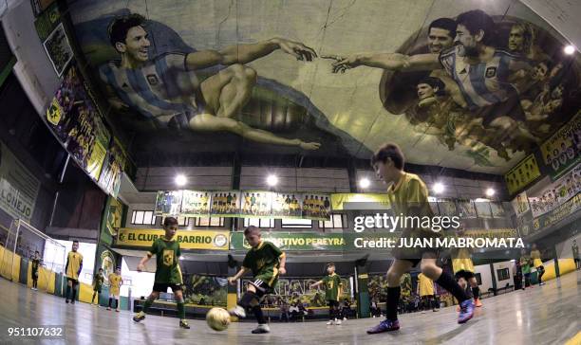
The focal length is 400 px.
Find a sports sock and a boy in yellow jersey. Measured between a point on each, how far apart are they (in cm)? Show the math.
Sports sock: pixel (452, 286), depth ≈ 264.9 cm
Boy in yellow jersey: pixel (403, 261), depth ≈ 251.7 cm
Offset across the image ≈ 41.2 cm
Depth offset = 264.9 - 251.7 = 13.2 cm
Straight-line distance = √(offset across the image² + depth offset²) = √(41.2² + 13.2²) = 43.3 cm
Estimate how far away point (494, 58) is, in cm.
373.7
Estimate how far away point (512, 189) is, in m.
3.563
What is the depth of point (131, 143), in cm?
292.2
